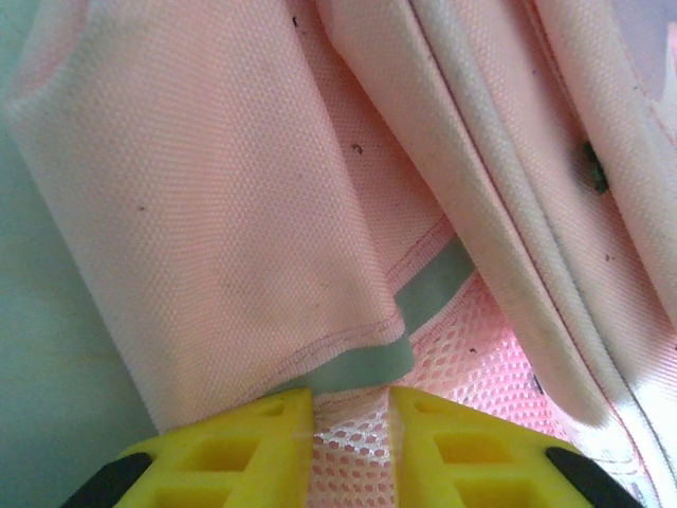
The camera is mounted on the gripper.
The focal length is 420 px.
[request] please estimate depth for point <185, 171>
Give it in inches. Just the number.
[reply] 2.4
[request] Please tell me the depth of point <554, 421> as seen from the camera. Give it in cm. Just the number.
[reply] 10.6
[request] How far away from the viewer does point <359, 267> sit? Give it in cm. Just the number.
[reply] 7.5
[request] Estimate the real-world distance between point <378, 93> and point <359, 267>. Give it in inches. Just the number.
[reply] 1.3
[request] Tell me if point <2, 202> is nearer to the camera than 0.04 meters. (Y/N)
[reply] N
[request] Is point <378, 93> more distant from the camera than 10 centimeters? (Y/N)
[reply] N
